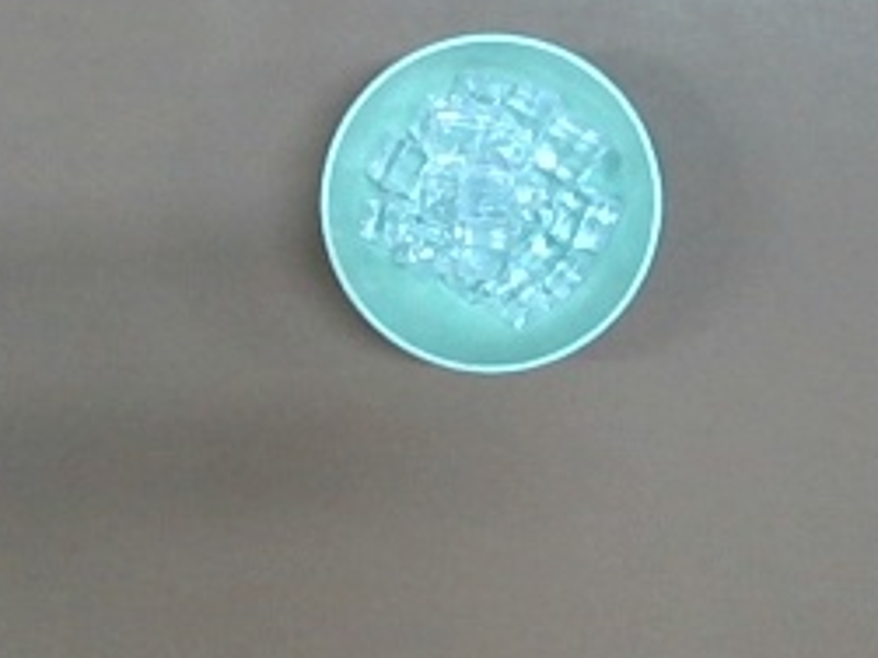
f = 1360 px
Query: For a two-finger grasp, how wide is the green bowl?
A: 2.6 inches
B: 5.3 inches
Result: B: 5.3 inches
